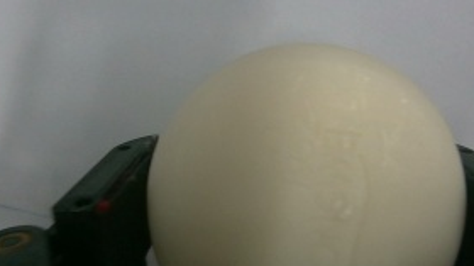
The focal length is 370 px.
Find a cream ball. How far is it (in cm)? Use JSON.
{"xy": [307, 182], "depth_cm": 6.6}
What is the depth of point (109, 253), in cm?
6.8
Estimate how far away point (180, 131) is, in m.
0.076
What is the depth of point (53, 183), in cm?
10.9
